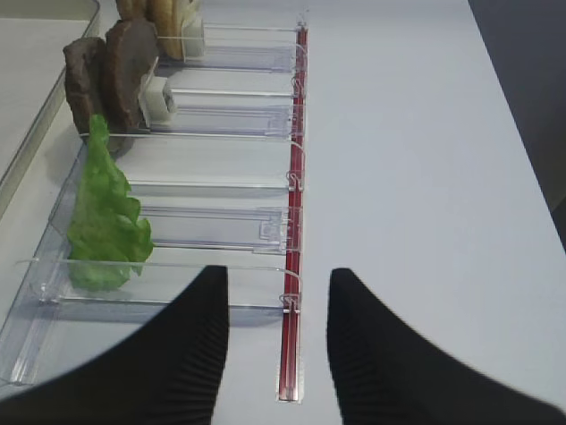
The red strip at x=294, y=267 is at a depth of 12.4 in.
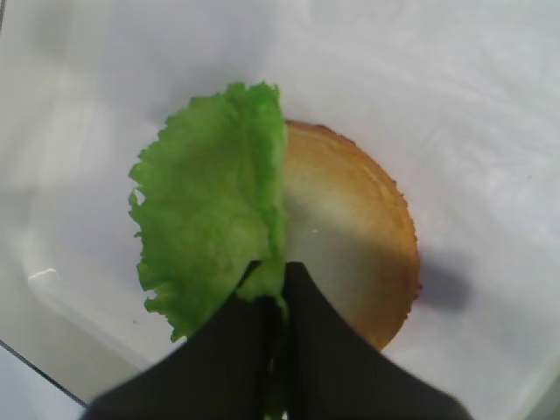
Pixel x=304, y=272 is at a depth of 4.3 in.
